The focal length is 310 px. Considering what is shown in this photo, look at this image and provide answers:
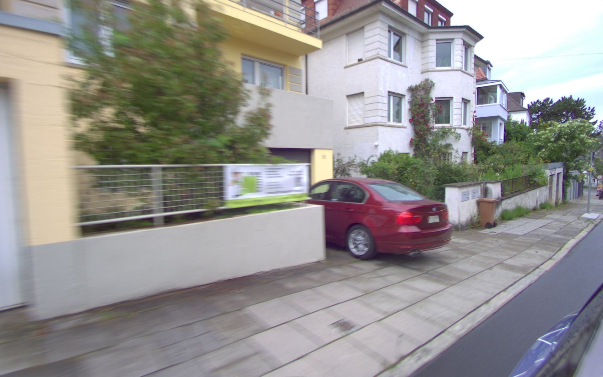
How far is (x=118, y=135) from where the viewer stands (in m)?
4.34

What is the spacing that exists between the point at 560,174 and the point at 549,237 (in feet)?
55.9

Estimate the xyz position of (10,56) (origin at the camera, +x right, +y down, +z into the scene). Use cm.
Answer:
(-250, -108, 272)

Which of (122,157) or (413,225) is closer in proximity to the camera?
(122,157)

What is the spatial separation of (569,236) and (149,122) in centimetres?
1076

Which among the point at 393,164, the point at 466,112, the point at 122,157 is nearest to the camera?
the point at 122,157

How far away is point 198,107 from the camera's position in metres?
4.65

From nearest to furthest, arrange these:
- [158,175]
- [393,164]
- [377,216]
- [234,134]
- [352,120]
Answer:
[158,175]
[234,134]
[377,216]
[393,164]
[352,120]

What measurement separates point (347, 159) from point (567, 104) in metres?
47.7

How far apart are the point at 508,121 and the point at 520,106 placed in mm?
10233

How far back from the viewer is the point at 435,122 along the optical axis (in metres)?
17.3

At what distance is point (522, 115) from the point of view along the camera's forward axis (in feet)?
135

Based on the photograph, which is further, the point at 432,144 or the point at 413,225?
the point at 432,144

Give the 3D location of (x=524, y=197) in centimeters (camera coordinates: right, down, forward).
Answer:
(1022, 53, 1400)

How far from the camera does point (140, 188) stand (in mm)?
3925

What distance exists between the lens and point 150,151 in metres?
4.04

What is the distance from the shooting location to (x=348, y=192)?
21.1 ft

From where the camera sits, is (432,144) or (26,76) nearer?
(26,76)

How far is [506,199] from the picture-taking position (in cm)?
1215

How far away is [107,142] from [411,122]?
1549 centimetres

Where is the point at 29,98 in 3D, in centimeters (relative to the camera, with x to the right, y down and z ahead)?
(-241, -75, 280)

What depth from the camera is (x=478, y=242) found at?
7.59 m

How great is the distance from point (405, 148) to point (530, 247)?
994 cm
